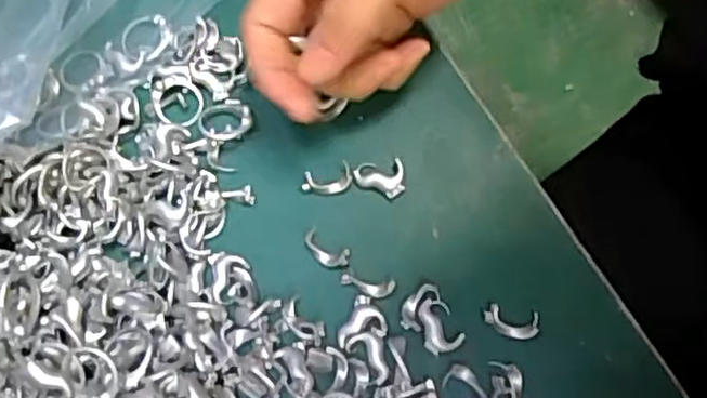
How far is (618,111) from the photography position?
1.105 m

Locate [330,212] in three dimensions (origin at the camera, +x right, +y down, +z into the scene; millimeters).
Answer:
(-9, 5, 291)

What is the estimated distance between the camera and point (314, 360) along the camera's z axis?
0.272 m

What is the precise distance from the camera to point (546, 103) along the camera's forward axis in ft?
3.516

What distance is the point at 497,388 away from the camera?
273 millimetres

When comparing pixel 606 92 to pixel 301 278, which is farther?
pixel 606 92

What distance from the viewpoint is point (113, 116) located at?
290 mm

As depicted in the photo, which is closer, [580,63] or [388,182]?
[388,182]

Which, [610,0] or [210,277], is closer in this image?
[210,277]

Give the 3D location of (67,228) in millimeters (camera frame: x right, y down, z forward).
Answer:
(-110, 12, 276)

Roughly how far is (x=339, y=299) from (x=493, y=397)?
0.066m

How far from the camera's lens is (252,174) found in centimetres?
29.4

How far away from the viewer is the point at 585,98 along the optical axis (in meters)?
1.090

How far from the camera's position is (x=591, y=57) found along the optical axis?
1106 mm

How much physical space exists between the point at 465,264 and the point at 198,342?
0.348 ft

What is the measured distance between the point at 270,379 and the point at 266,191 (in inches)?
2.86

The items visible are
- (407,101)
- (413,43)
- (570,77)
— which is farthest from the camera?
(570,77)

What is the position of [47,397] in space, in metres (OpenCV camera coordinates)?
(-0.105, 0.068, 0.246)

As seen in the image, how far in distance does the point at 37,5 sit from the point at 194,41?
0.218 feet

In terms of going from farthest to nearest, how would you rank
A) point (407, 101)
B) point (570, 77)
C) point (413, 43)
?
1. point (570, 77)
2. point (407, 101)
3. point (413, 43)

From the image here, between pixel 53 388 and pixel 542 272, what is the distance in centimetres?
18.4

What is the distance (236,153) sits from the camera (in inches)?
11.64

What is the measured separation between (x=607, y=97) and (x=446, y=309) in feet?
2.978
